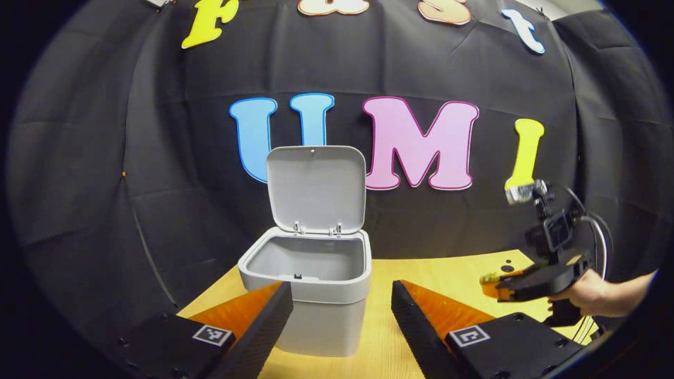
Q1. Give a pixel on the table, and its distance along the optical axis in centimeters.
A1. (x=443, y=269), 70.6 centimetres

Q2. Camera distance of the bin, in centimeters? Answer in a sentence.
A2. It's about 28.7 centimetres away.

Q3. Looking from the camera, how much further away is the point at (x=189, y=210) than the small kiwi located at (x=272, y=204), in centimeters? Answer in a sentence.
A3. I can't spot any small kiwi.

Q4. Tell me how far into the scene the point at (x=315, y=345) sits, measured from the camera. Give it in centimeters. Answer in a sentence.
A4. The depth is 35.9 centimetres.

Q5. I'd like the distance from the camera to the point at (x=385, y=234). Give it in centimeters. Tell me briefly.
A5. Looks like 76.3 centimetres.

